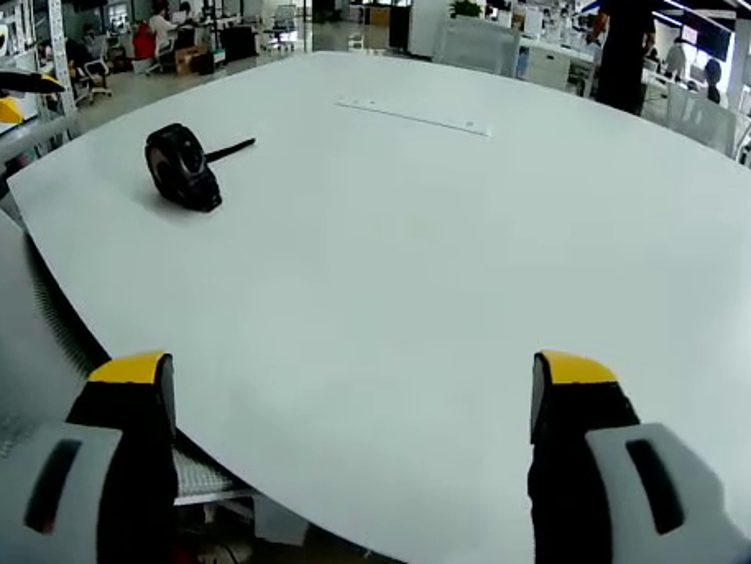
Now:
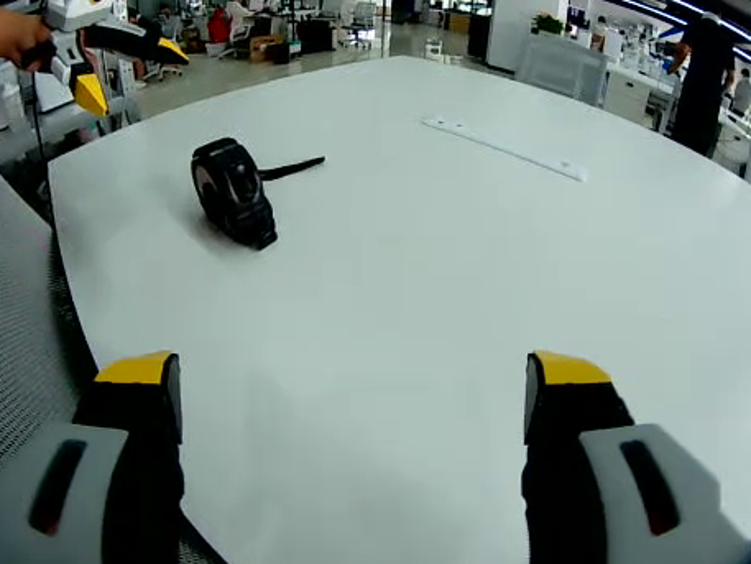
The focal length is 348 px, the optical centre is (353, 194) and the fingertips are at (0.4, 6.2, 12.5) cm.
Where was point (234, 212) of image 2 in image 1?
[185, 182]
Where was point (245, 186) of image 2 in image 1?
[193, 158]
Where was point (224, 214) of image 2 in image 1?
[176, 187]
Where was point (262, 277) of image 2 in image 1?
[213, 231]
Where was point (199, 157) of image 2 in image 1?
[152, 141]
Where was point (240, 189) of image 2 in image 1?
[189, 162]
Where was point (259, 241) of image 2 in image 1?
[208, 205]
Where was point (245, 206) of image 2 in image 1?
[194, 175]
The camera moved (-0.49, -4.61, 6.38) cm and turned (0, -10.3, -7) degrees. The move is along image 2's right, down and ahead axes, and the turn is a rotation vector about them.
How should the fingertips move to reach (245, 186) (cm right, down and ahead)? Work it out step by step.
Match in image 1: (193, 158)
Lens distortion: too large to triangulate
Estimated depth: about 29.3 cm
Right of the camera: about -9.4 cm
Down from the camera: about -0.7 cm
From the fingertips = (right, down, depth) - fingertips = (-9.4, -0.7, 29.3) - (0.4, 6.2, 12.5) = (-9.8, -6.9, 16.8) cm
Between the fingers? no
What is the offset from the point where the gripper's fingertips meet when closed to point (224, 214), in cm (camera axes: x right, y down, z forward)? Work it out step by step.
Match in image 1: (176, 187)
Lens distortion: too large to triangulate
Estimated depth: about 30.2 cm
Right of the camera: about -11.8 cm
Down from the camera: about 1.8 cm
From the fingertips = (right, down, depth) - fingertips = (-11.8, 1.8, 30.2) - (0.4, 6.2, 12.5) = (-12.2, -4.4, 17.7) cm
Between the fingers? no
